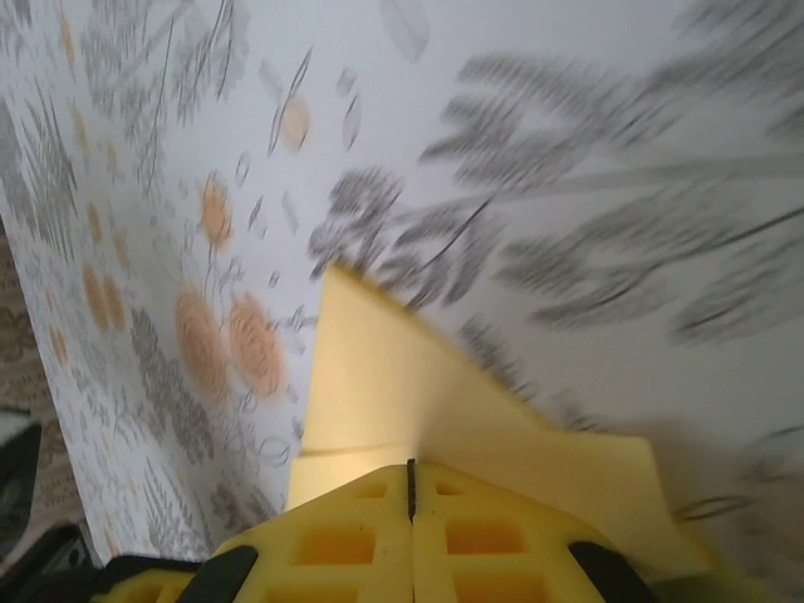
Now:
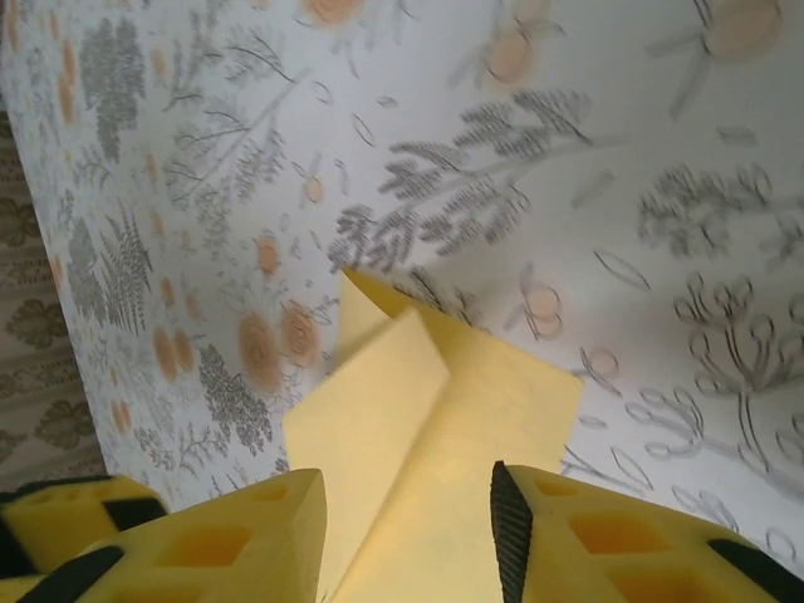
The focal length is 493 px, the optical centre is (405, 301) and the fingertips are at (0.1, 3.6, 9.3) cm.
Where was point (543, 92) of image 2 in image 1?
out of view
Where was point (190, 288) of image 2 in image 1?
[119, 227]
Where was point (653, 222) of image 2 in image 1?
out of view
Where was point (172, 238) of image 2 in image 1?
[96, 151]
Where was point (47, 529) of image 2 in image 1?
out of view
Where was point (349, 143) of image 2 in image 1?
[368, 47]
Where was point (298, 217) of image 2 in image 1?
[265, 166]
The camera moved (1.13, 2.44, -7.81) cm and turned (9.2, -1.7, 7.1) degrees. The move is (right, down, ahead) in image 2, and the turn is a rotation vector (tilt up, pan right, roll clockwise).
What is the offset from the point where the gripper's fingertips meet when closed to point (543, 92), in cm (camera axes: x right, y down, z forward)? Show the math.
In image 1: out of view, so can't triangulate
Estimated depth: about 11.2 cm
Right of the camera = (x - centre x) * depth / focal length = (543 - 405) * 11.2 / 493 = 3.1 cm
Down from the camera = (y - centre y) * depth / focal length = (92 - 301) * 11.2 / 493 = -4.7 cm
From the fingertips = (right, down, depth) - fingertips = (3.1, -4.7, 11.2) - (0.1, 3.6, 9.3) = (3.0, -8.3, 1.9) cm
Between the fingers? no
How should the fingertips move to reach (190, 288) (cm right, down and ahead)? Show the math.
In image 1: (119, 227)
Lens distortion: small
Corrected for the turn = (119, 227) rotated by (-9.2, 1.7, -7.1) degrees = (138, 341)
Disparity in y = 341 - 288 = 53 px
Pixels from centre = 341 - 301 = 40 px
Depth = (focal length * move down - pixels from centre * move ahead) / disparity = (493 * 2.44 - 40 * (-7.81)) / 53 = (1202.92 - (-312.4)) / 53 = 1515.32 / 53 = 28.6 cm
Right of the camera: about -12.6 cm
Down from the camera: about -0.7 cm
From the fingertips = (right, down, depth) - fingertips = (-12.6, -0.7, 28.6) - (0.1, 3.6, 9.3) = (-12.7, -4.3, 19.3) cm
Between the fingers? no
